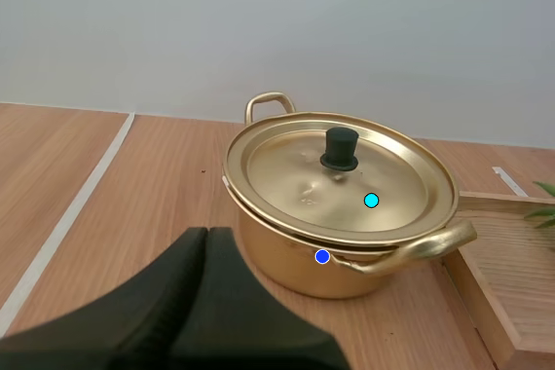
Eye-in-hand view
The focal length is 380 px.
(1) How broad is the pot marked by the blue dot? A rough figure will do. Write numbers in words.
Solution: Fifteen centimetres
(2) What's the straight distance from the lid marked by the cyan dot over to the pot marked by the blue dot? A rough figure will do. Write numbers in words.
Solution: Five centimetres
